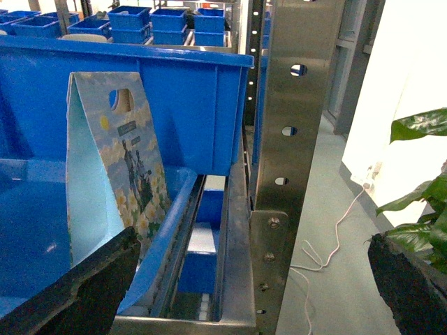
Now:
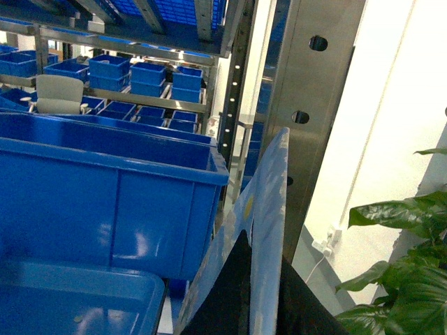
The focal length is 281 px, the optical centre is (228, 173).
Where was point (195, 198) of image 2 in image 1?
[220, 85]
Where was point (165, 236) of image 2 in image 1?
[194, 129]
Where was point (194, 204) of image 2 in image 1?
[219, 92]
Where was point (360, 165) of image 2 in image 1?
[403, 87]
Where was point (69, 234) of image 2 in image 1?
hidden
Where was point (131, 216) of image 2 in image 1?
[159, 110]
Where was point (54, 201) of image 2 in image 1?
hidden
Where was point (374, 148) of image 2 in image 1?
[421, 63]
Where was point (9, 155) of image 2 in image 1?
[36, 56]
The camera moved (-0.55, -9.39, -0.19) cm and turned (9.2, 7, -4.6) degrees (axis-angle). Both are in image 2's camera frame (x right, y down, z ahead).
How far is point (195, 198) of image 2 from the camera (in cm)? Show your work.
In image 1: (220, 85)
Lens distortion: small
Corrected for the turn = (220, 85) rotated by (-9.2, -7, 4.6) degrees = (191, 130)
Shift in y = 130 - 198 = -68 px
Pixels from centre = 130 - 173 = -43 px
Depth = (focal length * move down - pixels from centre * move ahead) / shift = (281 * (-9.39) - (-43) * (-0.19)) / (-68) = (-2638.59 - 8.17) / (-68) = -2646.76 / (-68) = 38.9 cm
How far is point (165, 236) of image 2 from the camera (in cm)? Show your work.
In image 1: (194, 129)
Lens distortion: small
Corrected for the turn = (194, 129) rotated by (-9.2, -7, 4.6) degrees = (161, 170)
Shift in y = 170 - 236 = -66 px
Pixels from centre = 170 - 173 = -3 px
Depth = (focal length * move down - pixels from centre * move ahead) / shift = (281 * (-9.39) - (-3) * (-0.19)) / (-66) = (-2638.59 - 0.57) / (-66) = -2639.16 / (-66) = 40.0 cm
